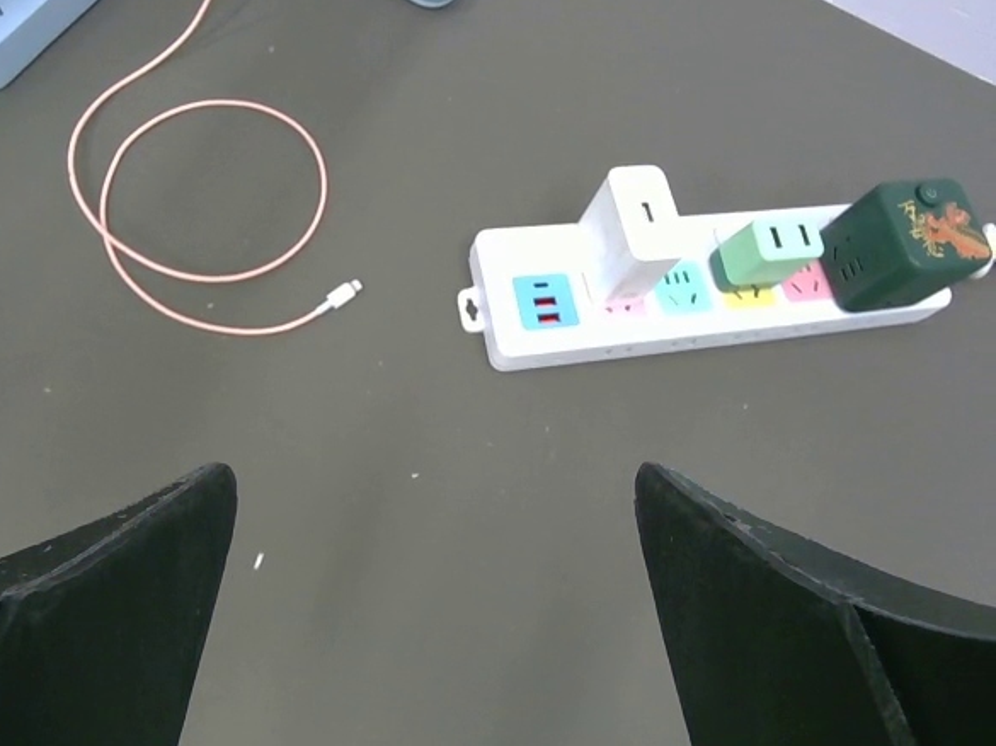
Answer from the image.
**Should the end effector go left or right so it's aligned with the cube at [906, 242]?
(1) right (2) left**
(1)

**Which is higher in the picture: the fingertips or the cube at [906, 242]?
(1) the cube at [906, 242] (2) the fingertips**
(1)

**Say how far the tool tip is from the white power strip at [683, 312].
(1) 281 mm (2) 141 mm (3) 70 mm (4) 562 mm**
(1)

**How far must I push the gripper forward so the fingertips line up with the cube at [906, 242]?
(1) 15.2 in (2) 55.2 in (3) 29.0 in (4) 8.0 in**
(4)

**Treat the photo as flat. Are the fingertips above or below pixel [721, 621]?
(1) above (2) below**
(1)

